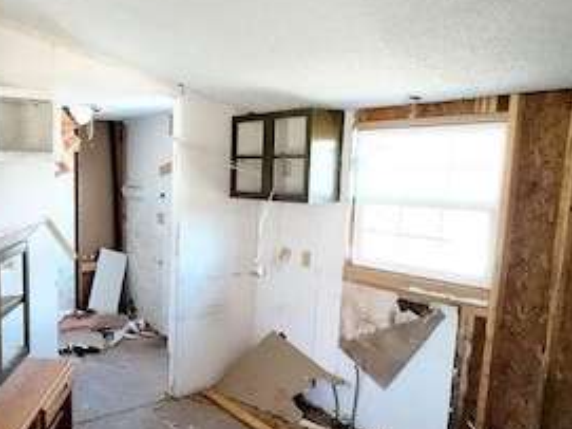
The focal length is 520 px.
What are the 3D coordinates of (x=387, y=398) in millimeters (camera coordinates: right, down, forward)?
(595, 1189, 3562)

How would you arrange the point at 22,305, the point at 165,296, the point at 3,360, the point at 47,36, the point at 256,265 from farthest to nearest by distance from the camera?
1. the point at 165,296
2. the point at 256,265
3. the point at 47,36
4. the point at 22,305
5. the point at 3,360

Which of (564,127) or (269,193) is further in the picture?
(269,193)

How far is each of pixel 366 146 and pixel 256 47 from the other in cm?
130

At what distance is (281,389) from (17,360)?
2084 millimetres

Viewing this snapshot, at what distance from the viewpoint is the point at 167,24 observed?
2450mm

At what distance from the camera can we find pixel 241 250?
4.14 m

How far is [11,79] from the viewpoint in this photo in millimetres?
2743

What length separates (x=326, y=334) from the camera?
3841 millimetres

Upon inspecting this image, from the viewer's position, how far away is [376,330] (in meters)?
3.59

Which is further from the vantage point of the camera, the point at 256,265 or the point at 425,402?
the point at 256,265

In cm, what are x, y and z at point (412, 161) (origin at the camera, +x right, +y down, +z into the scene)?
(70, -31, 352)

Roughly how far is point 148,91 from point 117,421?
7.51ft

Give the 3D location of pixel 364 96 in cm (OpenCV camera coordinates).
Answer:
(39, -67, 324)

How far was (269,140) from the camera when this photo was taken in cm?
372

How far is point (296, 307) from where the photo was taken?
13.2 feet

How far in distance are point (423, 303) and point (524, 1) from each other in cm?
189

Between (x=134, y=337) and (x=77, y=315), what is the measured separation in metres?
0.75

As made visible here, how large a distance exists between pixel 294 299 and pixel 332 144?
3.86 ft

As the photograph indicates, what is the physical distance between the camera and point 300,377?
382 cm

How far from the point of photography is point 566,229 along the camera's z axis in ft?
9.76

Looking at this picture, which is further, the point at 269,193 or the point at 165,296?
the point at 165,296

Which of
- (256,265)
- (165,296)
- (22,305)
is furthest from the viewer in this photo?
(165,296)
